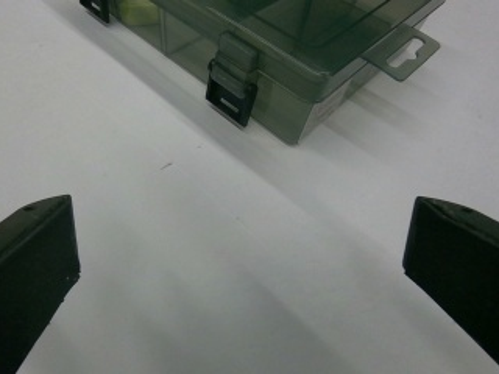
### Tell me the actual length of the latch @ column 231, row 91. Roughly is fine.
4 centimetres

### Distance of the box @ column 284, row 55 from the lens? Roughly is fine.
14 centimetres

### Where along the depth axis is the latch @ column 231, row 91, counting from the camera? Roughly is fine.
16 centimetres

